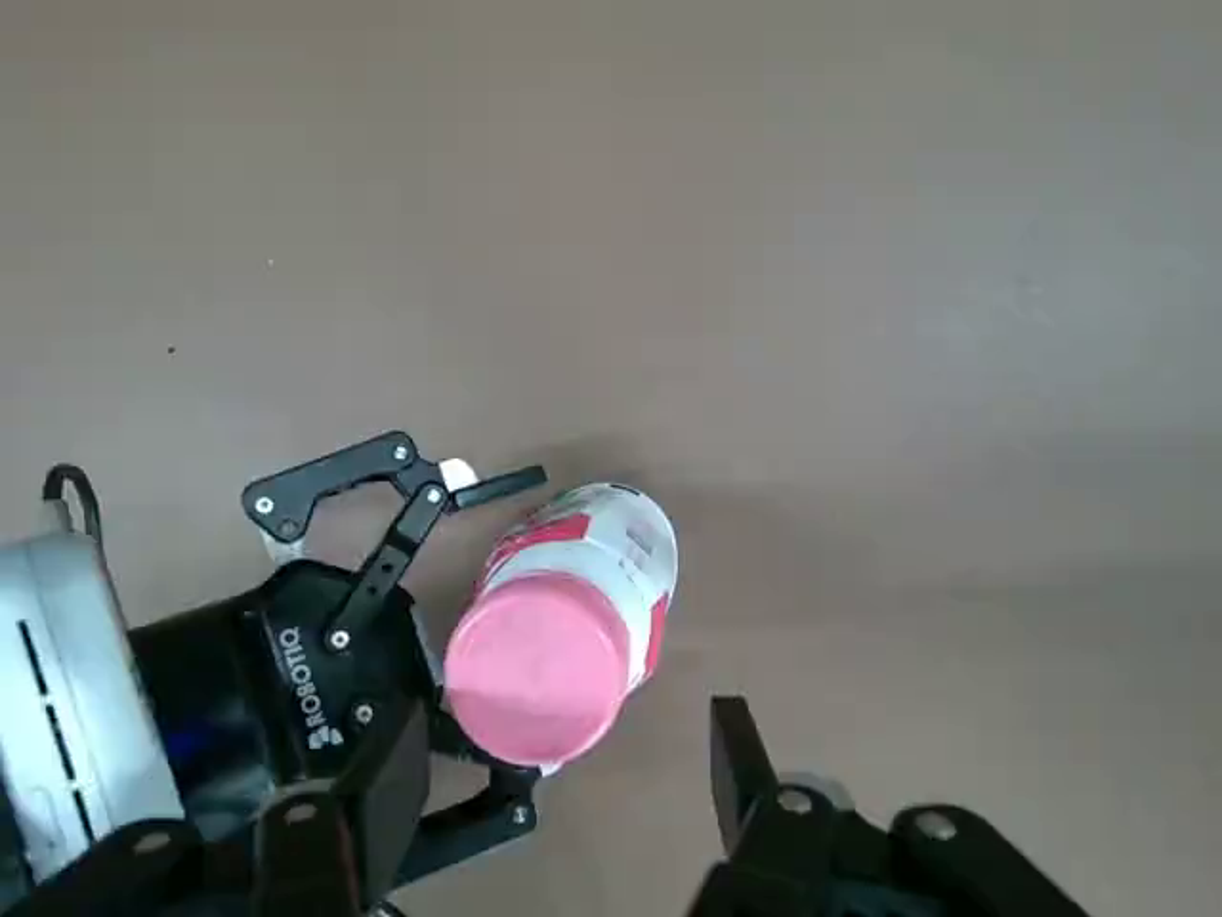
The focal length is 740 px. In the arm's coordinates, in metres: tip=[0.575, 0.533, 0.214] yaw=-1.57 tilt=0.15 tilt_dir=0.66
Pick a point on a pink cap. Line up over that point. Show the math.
Pink cap: at (537, 658)
Going straight down, the gripper lands at: (573, 719)
Error right in the picture ≈ -0.008 m
Error up in the picture ≈ 0.013 m
Picture right, in the arm's axes = (cos(yaw), sin(yaw)) = (cos(-1.57), sin(-1.57)) = (0.001, -1.000)
Picture up, in the arm's axes = (-sin(yaw), cos(yaw)) = (1.000, 0.001)
Move = error right × picture right + error up × picture up = -0.008 × (0.001, -1.000) + 0.013 × (1.000, 0.001) = (0.013, 0.008) m
Goal = tip + move = (0.575, 0.533) + (0.013, 0.008) = (0.588, 0.541) m
Length of the move = √(0.013² + 0.008²) = 0.015 m
Already lined up (within 0.02 m)? 0.015 < 0.02, so yes
